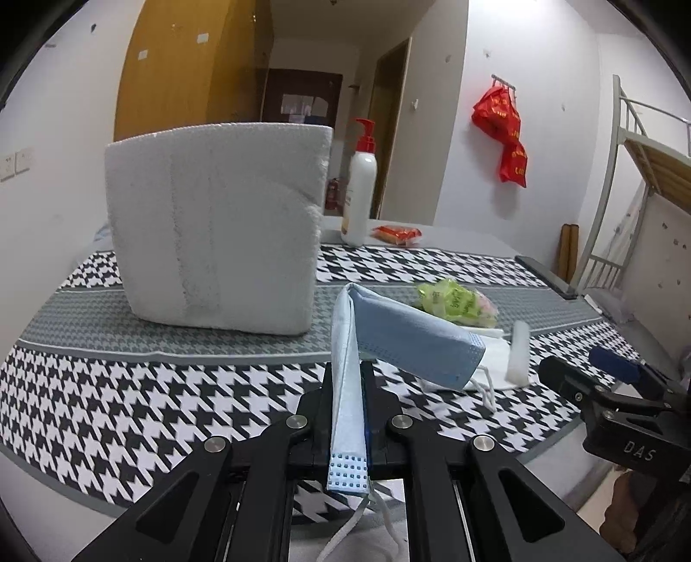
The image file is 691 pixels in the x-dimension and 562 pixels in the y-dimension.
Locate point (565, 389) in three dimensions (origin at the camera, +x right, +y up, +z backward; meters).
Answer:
(0.124, -0.050, -0.107)

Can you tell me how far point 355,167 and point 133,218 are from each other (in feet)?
0.996

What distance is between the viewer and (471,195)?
136.7cm

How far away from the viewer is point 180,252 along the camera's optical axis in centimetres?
16.5

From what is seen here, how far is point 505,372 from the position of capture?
0.665 ft

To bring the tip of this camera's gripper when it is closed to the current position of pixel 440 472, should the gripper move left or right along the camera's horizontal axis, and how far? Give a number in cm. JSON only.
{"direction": "right", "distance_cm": 2.4}

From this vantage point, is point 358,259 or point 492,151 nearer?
point 358,259

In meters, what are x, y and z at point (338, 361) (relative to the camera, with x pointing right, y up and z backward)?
(-0.003, -0.022, -0.095)

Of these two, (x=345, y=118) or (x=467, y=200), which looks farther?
(x=345, y=118)

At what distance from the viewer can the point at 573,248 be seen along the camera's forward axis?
1668 millimetres

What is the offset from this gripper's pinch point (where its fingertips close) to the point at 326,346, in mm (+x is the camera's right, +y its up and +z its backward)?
(-17, -2, -85)

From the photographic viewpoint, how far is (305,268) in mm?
185

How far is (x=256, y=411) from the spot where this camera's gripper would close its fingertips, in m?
0.072

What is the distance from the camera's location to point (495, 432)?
155 mm

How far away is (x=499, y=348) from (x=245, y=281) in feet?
0.789

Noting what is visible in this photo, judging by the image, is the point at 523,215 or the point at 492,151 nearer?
the point at 492,151

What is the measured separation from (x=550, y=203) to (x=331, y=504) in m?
2.273

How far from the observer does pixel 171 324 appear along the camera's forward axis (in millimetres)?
203

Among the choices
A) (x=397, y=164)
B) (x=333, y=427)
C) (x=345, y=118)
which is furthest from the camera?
(x=345, y=118)

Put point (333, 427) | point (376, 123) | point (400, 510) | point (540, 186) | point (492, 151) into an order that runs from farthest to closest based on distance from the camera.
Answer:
point (376, 123), point (540, 186), point (492, 151), point (400, 510), point (333, 427)

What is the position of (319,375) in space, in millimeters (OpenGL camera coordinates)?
(-20, -54, -188)

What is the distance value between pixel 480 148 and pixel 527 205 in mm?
616

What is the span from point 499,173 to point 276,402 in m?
1.711

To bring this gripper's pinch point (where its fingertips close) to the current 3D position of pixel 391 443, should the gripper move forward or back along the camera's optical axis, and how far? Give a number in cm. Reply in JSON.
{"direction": "back", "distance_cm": 5.9}

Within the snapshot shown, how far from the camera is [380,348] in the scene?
0.436 feet

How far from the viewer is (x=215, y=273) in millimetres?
178

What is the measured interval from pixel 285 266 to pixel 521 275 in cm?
47.4
